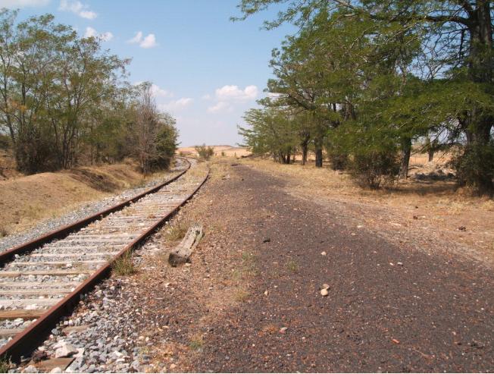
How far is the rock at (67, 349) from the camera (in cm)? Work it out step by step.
Opposite edges: (55, 352), (78, 351)
Physical size ≈ 22.9 cm
Size in pixels = √((78 - 55)² + (352 - 351)²) = 23 px
Focal length ≈ 370 px
Depth = focal length × physical size / size in pixels = 370 × 22.9 / 23 = 368.4 cm
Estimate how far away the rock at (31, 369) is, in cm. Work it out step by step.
Opposite edges: (21, 371), (38, 371)
Physical size ≈ 14.9 cm
Size in pixels = 38 - 21 = 17 px
Depth = focal length × physical size / size in pixels = 370 × 14.9 / 17 = 324.3 cm
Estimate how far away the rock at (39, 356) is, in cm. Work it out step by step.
Opposite edges: (31, 356), (48, 356)
Physical size ≈ 15.7 cm
Size in pixels = 48 - 31 = 17 px
Depth = focal length × physical size / size in pixels = 370 × 15.7 / 17 = 341.7 cm
